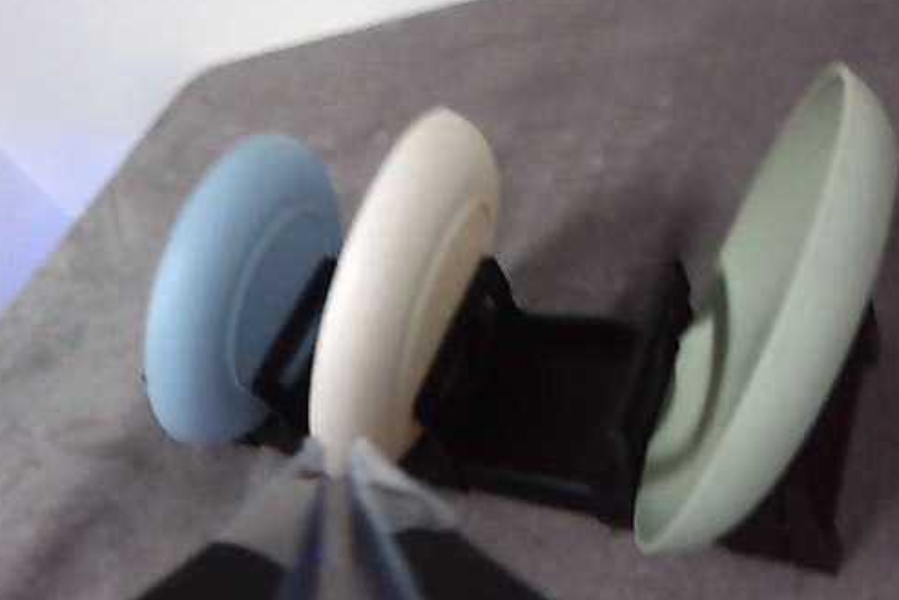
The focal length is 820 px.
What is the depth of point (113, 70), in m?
1.17
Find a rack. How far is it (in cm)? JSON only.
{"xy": [562, 402], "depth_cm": 45.9}
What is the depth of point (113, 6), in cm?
107.1
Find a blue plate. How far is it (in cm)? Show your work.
Pixel: (221, 301)
Edges: (172, 436), (297, 142)
Apparent size = sqrt((297 - 172)^2 + (436 - 142)^2) = 319 px
Physical size: about 18.7 cm
Depth = focal length * physical size / apparent size = 820 * 18.7 / 319 = 48.1 cm
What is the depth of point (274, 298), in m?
0.49
